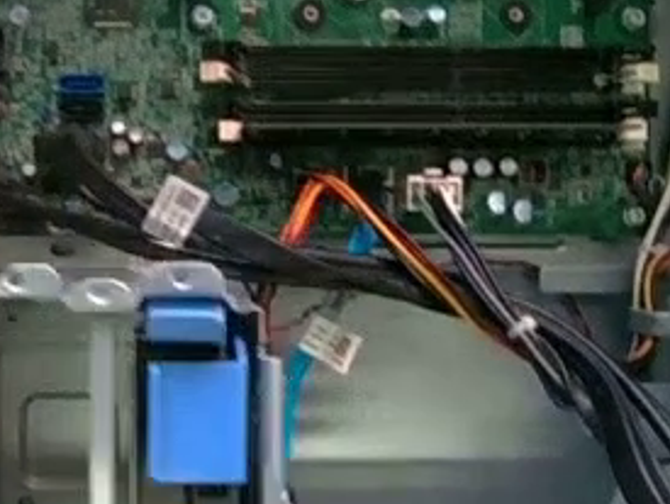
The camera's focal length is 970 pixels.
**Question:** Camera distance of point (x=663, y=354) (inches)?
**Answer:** 13.5 in.

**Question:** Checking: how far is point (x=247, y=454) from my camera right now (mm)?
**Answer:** 213 mm.

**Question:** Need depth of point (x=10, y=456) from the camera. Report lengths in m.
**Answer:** 0.348 m.

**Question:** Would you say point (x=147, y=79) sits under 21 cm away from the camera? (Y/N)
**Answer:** N.

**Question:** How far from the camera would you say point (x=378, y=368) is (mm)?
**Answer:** 373 mm.

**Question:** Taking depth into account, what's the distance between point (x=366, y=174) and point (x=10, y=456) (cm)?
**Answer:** 16.8 cm.

